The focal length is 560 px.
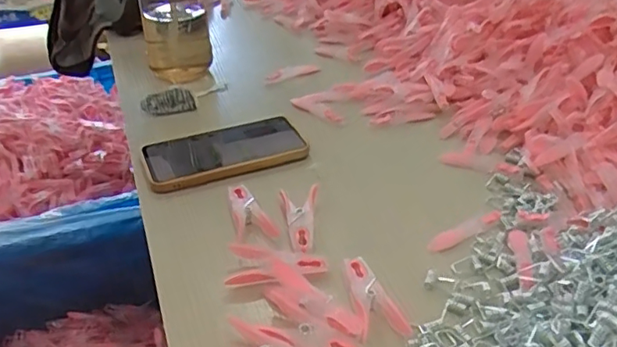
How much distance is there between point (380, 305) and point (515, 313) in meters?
0.091

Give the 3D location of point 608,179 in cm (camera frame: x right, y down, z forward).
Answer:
(26.0, 0.5, 48.5)

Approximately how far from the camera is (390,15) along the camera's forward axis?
804 mm

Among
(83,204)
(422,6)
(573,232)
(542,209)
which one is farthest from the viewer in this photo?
(83,204)

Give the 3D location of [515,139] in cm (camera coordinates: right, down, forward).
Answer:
(21.1, -3.5, 56.8)

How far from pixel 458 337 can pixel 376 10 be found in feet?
1.832

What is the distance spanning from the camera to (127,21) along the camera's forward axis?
2.534ft

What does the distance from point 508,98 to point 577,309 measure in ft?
0.993

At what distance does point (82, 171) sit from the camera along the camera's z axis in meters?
1.123

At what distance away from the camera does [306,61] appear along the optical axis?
28.99 inches

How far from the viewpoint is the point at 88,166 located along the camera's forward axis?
113.1 centimetres

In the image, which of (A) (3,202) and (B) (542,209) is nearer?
(B) (542,209)

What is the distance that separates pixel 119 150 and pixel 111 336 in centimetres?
39.3

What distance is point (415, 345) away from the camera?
369 mm

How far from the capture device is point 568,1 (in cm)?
69.2

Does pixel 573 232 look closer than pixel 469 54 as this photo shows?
Yes

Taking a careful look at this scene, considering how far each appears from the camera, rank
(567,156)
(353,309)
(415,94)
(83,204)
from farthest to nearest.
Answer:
(83,204) > (415,94) > (567,156) > (353,309)

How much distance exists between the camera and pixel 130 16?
0.753 m

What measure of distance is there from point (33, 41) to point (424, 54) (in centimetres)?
240.6

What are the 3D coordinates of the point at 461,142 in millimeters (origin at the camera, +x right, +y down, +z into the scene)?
(156, -32, 571)

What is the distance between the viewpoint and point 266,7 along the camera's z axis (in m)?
0.906

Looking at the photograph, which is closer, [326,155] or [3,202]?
[326,155]

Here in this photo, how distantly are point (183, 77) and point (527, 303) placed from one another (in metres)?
0.476
